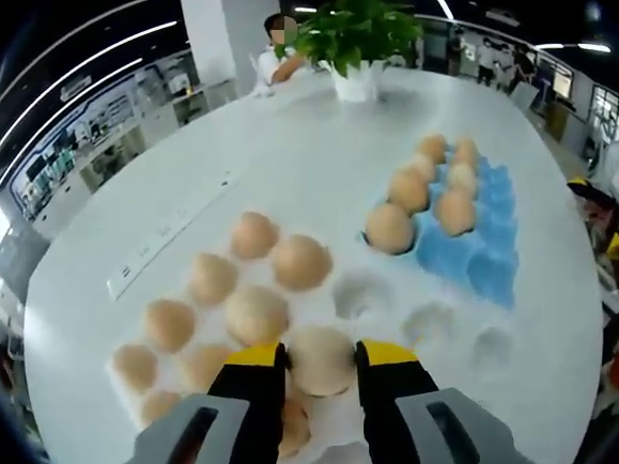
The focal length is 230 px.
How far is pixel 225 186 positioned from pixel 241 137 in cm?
20.6

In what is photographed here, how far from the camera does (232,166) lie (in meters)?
0.374

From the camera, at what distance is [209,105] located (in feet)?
9.390

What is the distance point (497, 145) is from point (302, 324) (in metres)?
0.520

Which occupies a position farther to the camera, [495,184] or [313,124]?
[313,124]

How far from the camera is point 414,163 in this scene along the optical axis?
0.211 meters

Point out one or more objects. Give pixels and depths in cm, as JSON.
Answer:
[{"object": "white table", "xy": [288, 168], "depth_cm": 33.6}]

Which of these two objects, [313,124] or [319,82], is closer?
[313,124]

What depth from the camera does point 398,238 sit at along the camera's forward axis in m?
0.167

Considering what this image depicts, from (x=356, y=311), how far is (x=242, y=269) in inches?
3.67

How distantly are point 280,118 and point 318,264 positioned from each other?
490mm

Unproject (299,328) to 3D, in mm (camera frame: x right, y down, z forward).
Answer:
(-6, 61, 134)

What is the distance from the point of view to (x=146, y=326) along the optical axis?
0.414 feet

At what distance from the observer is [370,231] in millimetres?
176

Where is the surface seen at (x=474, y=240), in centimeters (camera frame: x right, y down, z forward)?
(13.8, 0.6, 15.4)

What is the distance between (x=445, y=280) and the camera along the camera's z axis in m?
0.141

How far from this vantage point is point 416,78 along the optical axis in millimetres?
873

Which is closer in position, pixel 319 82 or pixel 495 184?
pixel 495 184
